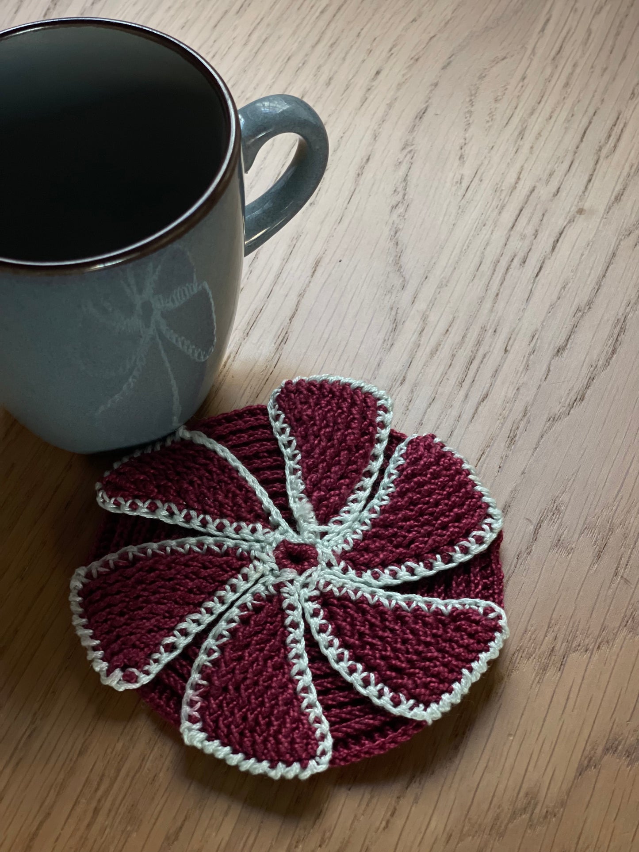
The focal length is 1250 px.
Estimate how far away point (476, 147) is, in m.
0.42
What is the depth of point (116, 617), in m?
0.33
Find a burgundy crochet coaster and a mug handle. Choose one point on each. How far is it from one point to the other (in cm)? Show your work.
Burgundy crochet coaster: pixel (296, 580), depth ≈ 34.1 cm
Mug handle: pixel (297, 170), depth ≈ 34.4 cm
Gap across the image ≈ 11.3 cm
Depth gap = 34.4 - 34.1 = 0.3 cm
Straight-line distance = sqrt(gap across the image^2 + depth gap^2) = sqrt(11.3^2 + 0.3^2) = 11.3 cm
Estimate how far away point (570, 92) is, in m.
0.43
